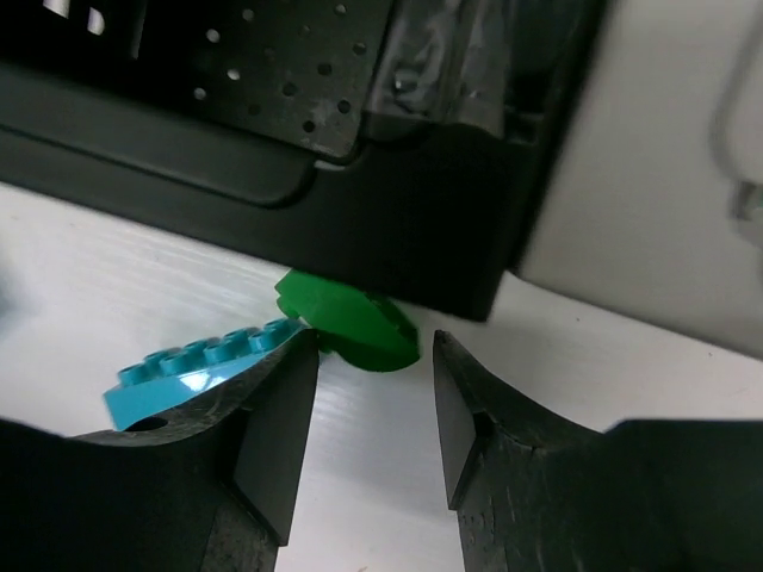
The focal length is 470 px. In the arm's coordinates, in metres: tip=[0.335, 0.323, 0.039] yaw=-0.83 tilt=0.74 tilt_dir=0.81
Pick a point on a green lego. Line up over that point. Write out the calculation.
Green lego: at (361, 327)
Going straight down, the gripper lands at: (373, 342)
Gap right in the image: about -0.003 m
Gap up in the image: about 0.006 m
Image right, in the arm's axes = (cos(yaw), sin(yaw)) = (cos(-0.83), sin(-0.83)) = (0.675, -0.738)
Image up, in the arm's axes = (-sin(yaw), cos(yaw)) = (0.738, 0.675)
Move = gap right * image right + gap up * image up = -0.003 * (0.675, -0.738) + 0.006 * (0.738, 0.675) = (0.002, 0.006) m
Goal = tip + move = (0.335, 0.323) + (0.002, 0.006) = (0.337, 0.329) m
Distance to move = sqrt(0.002^2 + 0.006^2) = 0.006 m
Lined up already (within 0.02 m)? 0.006 < 0.02, so yes
